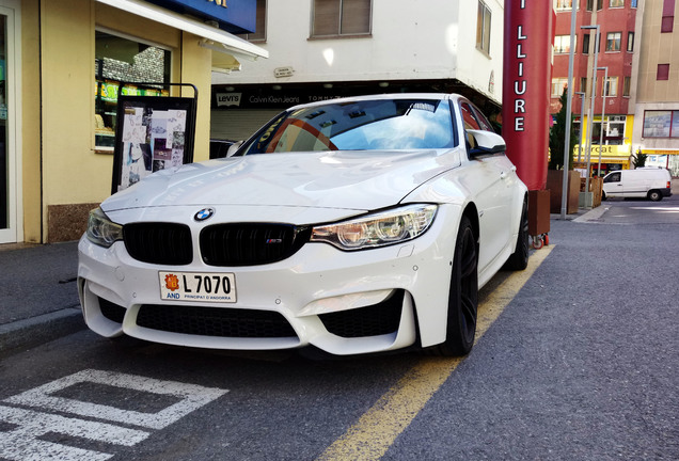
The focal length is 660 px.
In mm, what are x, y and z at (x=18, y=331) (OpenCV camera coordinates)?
(-1916, 603, 3951)

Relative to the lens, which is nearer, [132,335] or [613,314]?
[132,335]

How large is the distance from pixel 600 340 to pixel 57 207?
619cm

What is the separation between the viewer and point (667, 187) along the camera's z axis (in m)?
35.0

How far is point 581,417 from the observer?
2775mm

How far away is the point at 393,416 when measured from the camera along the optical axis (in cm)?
281

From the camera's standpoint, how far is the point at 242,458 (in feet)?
7.95

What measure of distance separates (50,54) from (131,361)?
5.33 m

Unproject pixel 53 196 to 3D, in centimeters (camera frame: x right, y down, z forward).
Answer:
(-332, -39, 769)

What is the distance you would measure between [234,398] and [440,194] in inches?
54.7

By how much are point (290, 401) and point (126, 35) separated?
7480mm

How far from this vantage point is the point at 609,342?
13.0ft

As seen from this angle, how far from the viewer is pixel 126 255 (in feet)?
10.5

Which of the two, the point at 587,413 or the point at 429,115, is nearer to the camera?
the point at 587,413

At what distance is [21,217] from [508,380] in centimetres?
623

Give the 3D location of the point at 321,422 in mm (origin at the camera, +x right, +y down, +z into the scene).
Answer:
(-73, 798, 2754)

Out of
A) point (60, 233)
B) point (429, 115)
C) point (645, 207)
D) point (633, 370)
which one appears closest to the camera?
point (633, 370)

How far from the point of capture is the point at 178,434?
264cm

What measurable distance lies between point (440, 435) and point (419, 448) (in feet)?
0.50

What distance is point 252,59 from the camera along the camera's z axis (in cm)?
1132

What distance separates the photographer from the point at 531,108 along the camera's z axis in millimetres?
10391

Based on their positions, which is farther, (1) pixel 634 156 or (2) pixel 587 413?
(1) pixel 634 156

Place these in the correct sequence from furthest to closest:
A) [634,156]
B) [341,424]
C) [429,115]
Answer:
[634,156]
[429,115]
[341,424]
